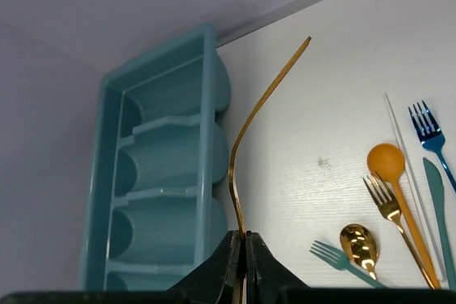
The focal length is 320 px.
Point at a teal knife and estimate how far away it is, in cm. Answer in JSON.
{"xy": [435, 181], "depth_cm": 35.7}
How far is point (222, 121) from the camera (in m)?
0.56
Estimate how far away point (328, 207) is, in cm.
42.5
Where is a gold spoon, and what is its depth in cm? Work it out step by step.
Location: (356, 240)
Edge pixels: (353, 261), (374, 240)
Apparent size = √((374 - 353)² + (261 - 240)²) = 30 px
Physical size ≈ 3.5 cm
Distance from the camera = focal length × physical size / apparent size = 320 × 3.5 / 30 = 37.3 cm
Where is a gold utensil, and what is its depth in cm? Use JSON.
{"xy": [382, 195], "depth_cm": 38.5}
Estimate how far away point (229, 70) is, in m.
0.57
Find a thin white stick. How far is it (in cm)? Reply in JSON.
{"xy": [413, 183], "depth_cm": 36.7}
